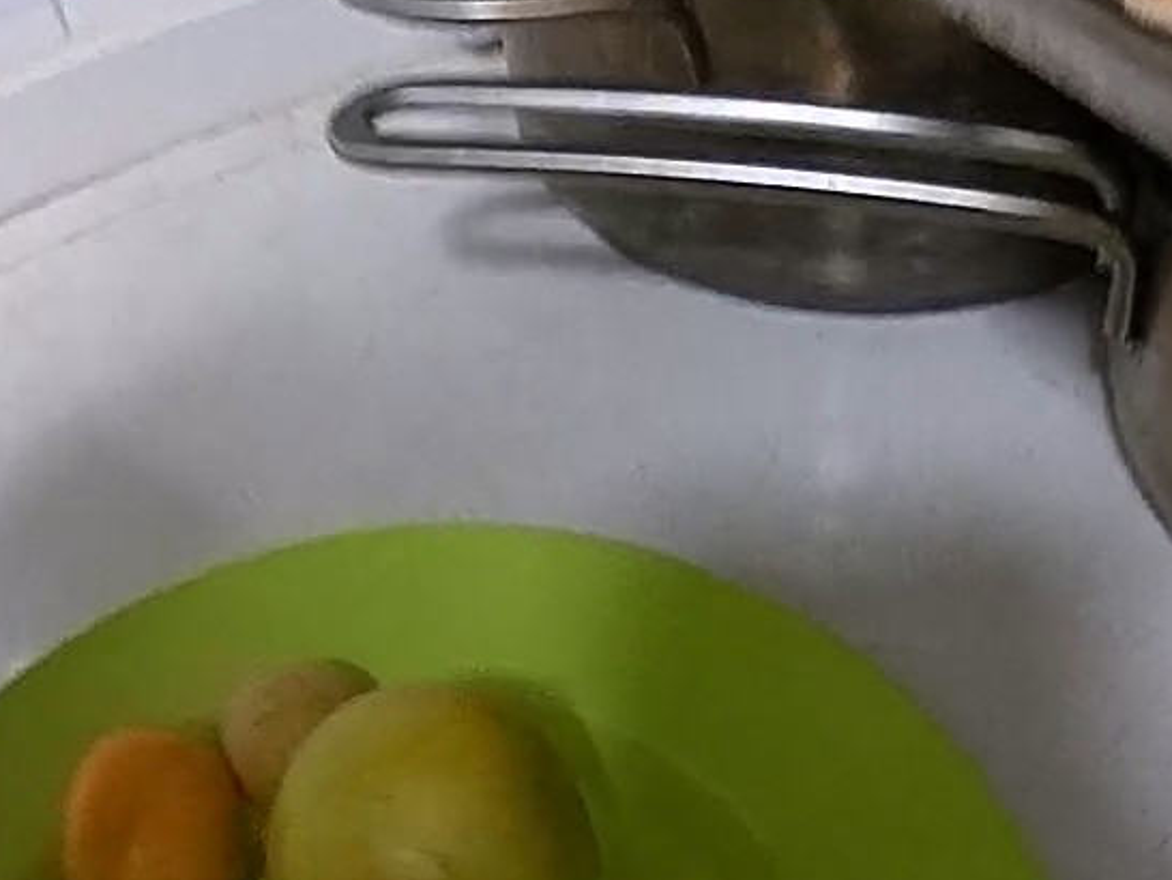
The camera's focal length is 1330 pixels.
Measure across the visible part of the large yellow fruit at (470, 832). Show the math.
Real size: about 5.0 cm
Edges: (263, 821), (596, 840)
Apparent size = sqrt((596 - 263)^2 + (840 - 821)^2) = 334 px
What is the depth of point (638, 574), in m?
0.241
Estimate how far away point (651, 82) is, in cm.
26.5
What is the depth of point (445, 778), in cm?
18.2
